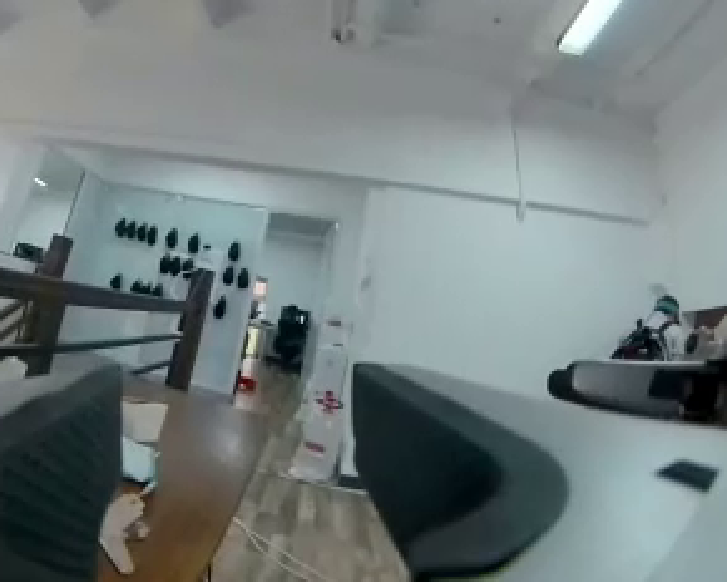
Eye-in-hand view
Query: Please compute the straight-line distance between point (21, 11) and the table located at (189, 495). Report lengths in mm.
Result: ~4912mm
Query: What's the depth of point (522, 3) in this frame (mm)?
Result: ~2323mm
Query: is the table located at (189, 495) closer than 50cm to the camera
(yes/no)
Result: no
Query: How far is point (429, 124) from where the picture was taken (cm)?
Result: ~279.2cm
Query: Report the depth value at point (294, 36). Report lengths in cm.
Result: ~273.9cm
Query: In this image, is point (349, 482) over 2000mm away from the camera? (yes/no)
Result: yes
